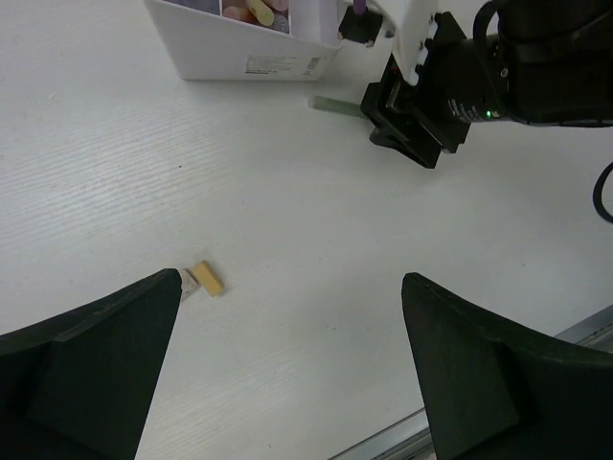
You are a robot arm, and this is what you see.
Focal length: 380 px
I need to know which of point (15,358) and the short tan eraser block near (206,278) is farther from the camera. It's the short tan eraser block near (206,278).
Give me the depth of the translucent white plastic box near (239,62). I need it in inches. Approximately 12.5 inches.
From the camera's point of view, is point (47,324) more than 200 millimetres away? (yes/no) no
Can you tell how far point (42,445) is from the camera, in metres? I'd say 0.074 metres.
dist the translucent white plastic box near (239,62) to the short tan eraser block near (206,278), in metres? Looks like 0.189 metres.
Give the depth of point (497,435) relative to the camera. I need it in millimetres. Depth: 76 millimetres.
